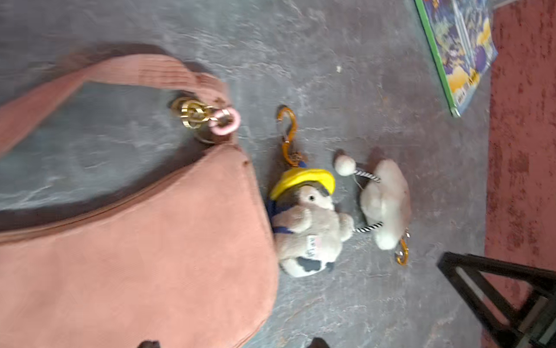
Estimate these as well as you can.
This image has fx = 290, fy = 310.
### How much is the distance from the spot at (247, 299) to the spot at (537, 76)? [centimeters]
approximately 72.8 centimeters

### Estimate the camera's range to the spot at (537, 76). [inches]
approximately 26.2 inches

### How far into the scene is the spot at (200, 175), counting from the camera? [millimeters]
approximately 209 millimeters

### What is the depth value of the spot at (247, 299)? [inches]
approximately 9.1 inches

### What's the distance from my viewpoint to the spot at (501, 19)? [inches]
approximately 28.4 inches

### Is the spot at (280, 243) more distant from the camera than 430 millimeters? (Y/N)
N

